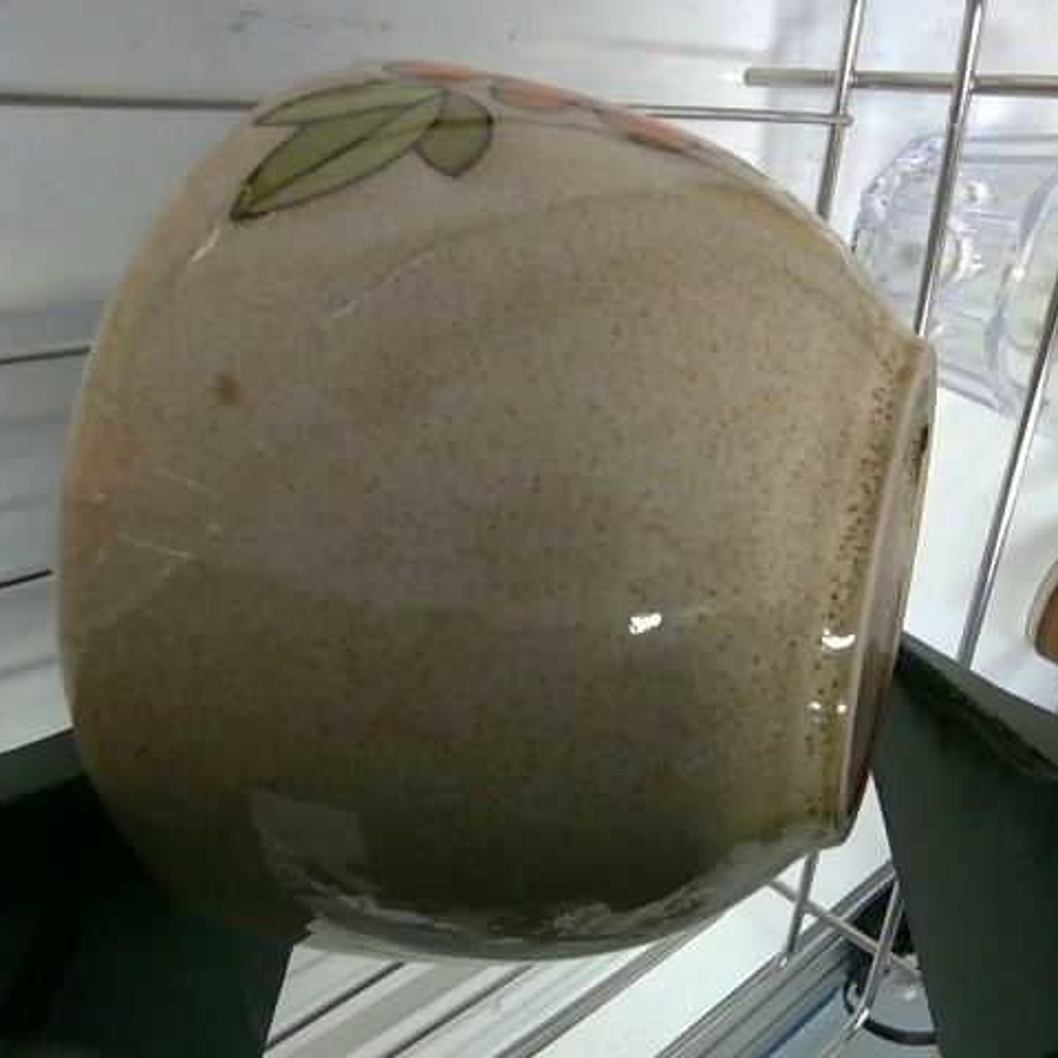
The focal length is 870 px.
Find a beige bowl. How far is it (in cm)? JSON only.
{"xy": [497, 474], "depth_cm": 6.7}
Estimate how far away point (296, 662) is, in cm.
6.7
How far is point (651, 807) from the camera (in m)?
0.074
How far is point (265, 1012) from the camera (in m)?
0.113
